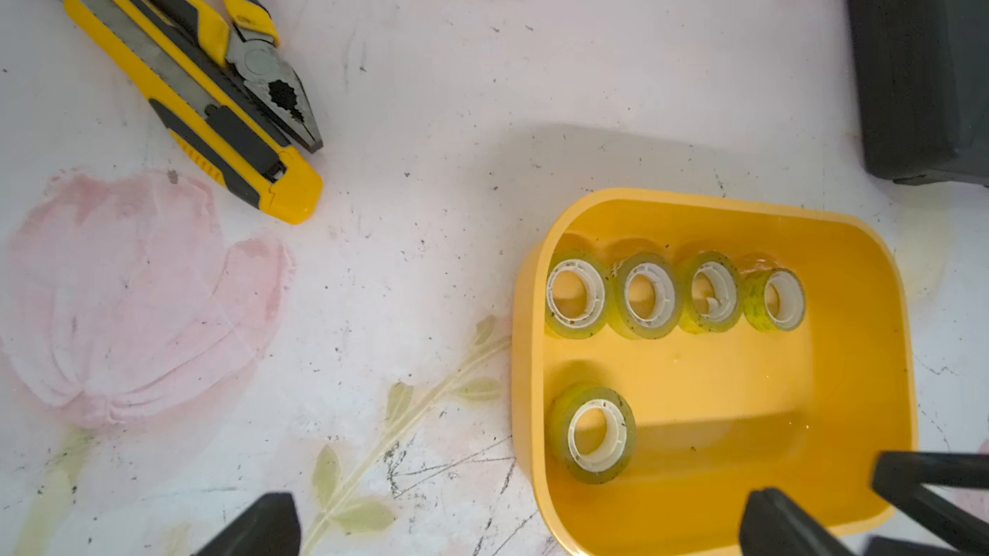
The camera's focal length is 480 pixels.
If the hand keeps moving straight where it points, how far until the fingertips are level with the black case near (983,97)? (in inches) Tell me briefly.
Close to 11.5 inches.
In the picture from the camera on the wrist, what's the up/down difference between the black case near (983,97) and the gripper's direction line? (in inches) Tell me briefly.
Target offset 1.0 inches up.
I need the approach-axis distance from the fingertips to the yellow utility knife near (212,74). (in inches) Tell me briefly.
6.6 inches more.
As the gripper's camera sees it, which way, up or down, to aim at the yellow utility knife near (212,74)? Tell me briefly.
Direction: up.
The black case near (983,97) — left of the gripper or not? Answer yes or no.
no
